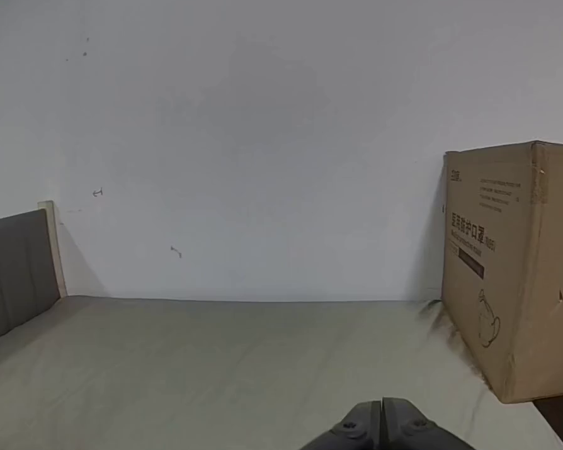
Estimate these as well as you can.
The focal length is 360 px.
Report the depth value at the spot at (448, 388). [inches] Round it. 24 in
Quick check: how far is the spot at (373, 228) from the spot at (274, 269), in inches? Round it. 14 in
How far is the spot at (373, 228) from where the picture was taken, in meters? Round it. 1.12 m
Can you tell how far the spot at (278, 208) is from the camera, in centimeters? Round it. 117 cm
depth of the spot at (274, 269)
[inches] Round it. 48 in
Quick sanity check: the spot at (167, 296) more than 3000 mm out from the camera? no
